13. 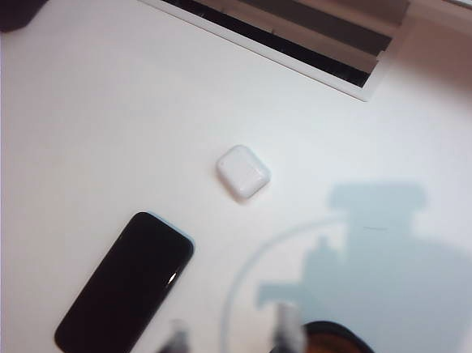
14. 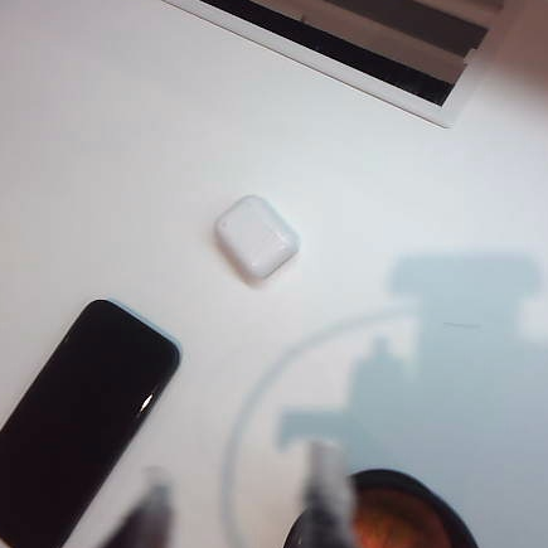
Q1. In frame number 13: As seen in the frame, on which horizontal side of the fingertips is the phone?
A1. left

